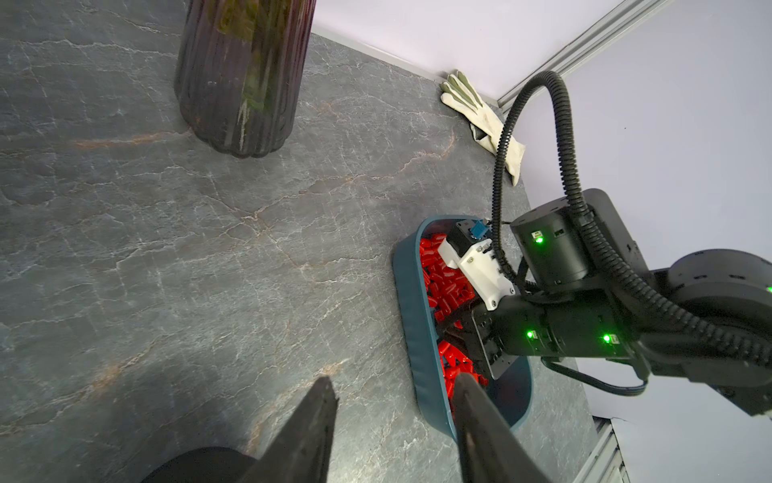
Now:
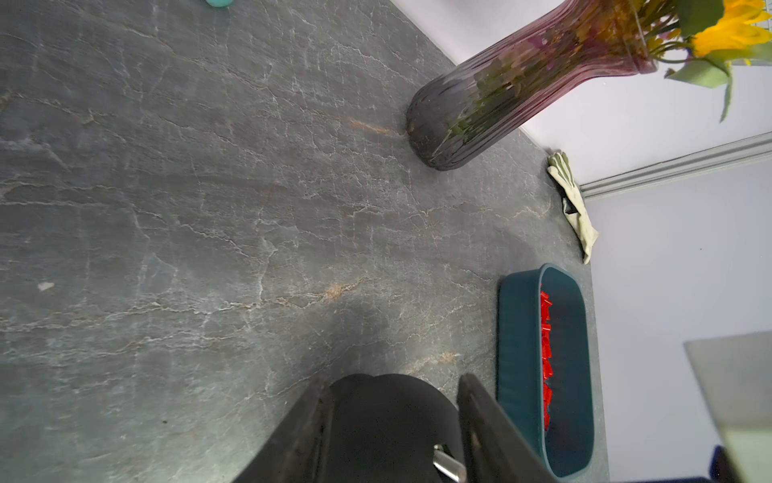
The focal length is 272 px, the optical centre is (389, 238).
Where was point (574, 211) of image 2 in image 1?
[485, 135]
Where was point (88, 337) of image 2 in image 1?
out of view
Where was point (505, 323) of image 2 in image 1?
[402, 299]
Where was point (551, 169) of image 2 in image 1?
[445, 97]
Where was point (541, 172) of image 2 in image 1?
[433, 104]
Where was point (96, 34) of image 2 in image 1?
out of view
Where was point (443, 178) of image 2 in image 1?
[273, 163]
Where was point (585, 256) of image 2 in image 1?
[512, 177]
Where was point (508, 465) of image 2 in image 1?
on the gripper
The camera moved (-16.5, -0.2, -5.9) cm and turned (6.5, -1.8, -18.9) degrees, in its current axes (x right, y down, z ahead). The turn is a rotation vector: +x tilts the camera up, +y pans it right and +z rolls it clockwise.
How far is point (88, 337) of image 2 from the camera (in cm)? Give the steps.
In image 1: out of view, so can't triangulate
Depth ~ 15.2 cm
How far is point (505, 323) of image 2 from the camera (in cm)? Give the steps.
In image 1: (402, 299)
Lens distortion: small
Without the rotation = (402, 299) rotated by (-6.5, 1.8, 18.9) degrees = (385, 334)
Shift in x = 385 - 505 = -120 px
Pixels from centre = 385 - 389 = -4 px
Depth = (focal length * move right - pixels from centre * move ahead) / shift = (272 * (-16.5) - (-4) * (-5.9)) / (-120) = (-4488 - 23.6) / (-120) = -4511.6 / (-120) = 37.6 cm
